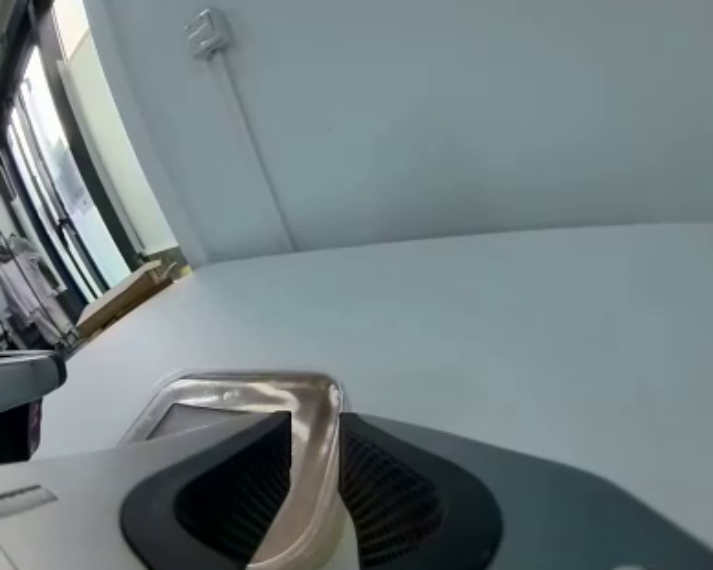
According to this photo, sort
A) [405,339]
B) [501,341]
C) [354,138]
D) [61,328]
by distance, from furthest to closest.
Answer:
[61,328], [354,138], [405,339], [501,341]

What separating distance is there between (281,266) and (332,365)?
319 millimetres

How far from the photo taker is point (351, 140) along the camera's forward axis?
47.2 cm

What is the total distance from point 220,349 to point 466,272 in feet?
1.119

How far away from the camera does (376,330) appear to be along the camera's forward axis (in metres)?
0.300

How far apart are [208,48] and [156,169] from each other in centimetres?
35.6

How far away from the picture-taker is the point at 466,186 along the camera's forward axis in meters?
0.463

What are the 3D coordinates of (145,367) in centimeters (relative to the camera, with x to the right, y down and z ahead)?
(-31.5, 12.9, 33.4)

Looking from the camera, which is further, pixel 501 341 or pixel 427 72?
pixel 427 72

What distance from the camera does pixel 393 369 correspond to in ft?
0.815

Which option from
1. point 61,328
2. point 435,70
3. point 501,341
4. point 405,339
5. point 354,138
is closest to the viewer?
point 501,341

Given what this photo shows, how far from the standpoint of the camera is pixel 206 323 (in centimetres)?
41.2

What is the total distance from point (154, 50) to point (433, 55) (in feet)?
2.084

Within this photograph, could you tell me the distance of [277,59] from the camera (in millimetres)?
415

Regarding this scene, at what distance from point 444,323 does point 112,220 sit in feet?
6.117

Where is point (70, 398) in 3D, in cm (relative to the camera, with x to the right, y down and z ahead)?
(-47.1, 20.0, 29.5)

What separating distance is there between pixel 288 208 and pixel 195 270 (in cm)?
36.2

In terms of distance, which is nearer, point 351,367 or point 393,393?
point 393,393

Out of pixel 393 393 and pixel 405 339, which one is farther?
pixel 405 339

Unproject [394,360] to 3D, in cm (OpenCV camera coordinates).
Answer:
(3.7, 7.1, 25.8)

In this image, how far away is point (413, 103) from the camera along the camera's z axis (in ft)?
1.355

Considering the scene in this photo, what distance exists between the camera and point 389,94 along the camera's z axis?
0.414 meters

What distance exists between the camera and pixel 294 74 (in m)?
0.425
